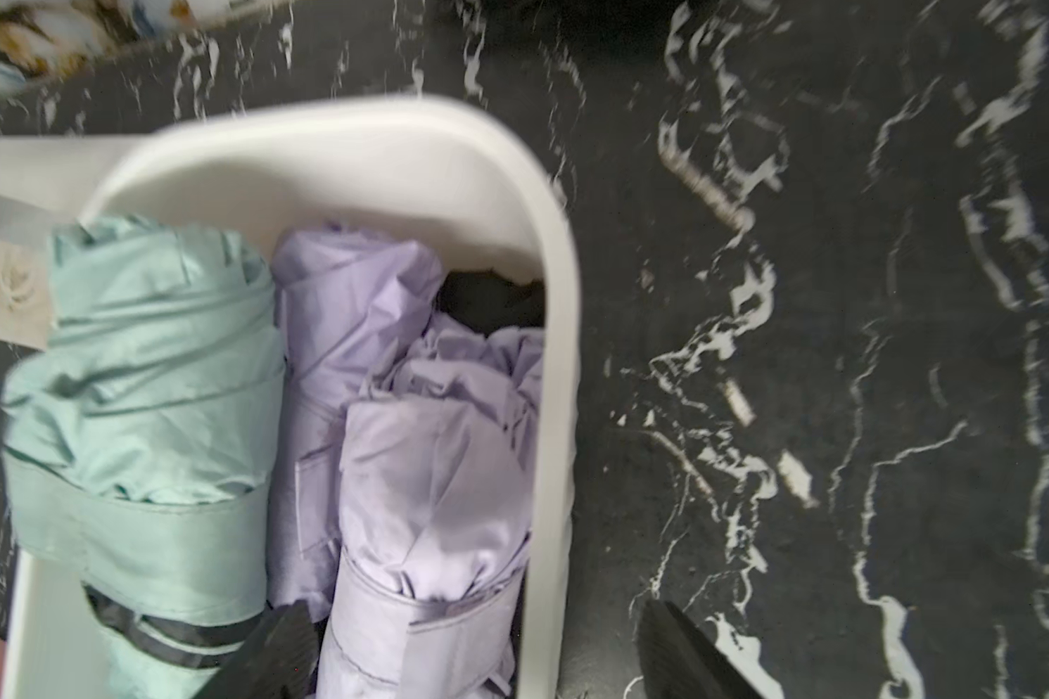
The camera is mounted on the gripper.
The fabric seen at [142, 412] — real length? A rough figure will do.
14 cm.
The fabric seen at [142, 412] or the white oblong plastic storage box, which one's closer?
The fabric.
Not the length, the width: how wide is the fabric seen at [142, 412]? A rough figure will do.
7 cm.
